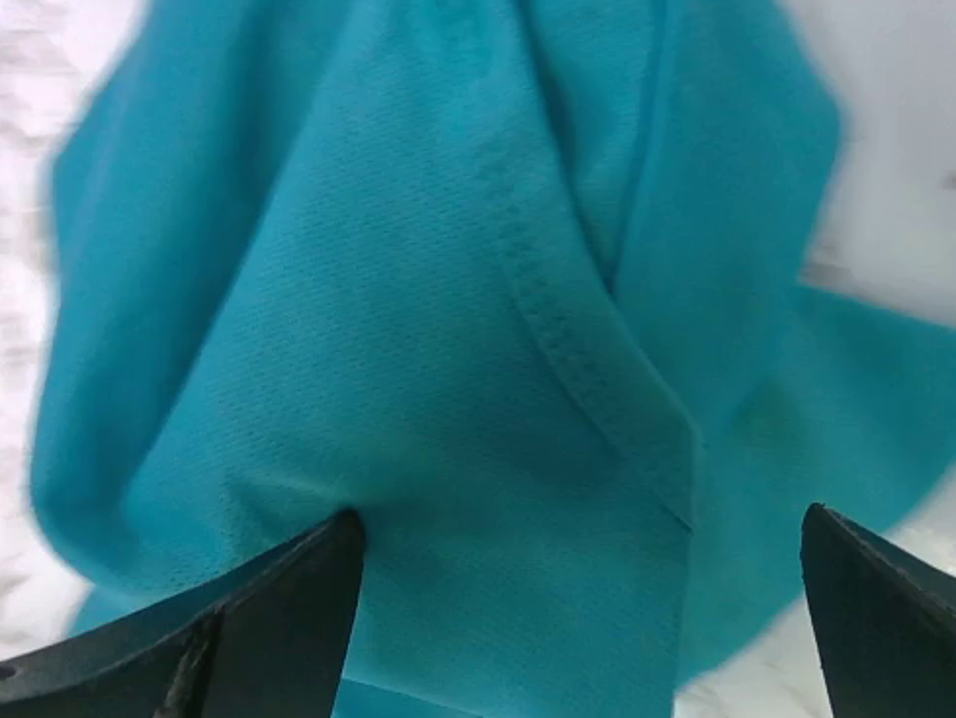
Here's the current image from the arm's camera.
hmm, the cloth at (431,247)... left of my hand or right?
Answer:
Left.
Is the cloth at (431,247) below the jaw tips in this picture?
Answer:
No.
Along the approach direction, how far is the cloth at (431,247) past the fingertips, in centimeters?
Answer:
Roughly 1.7 cm.
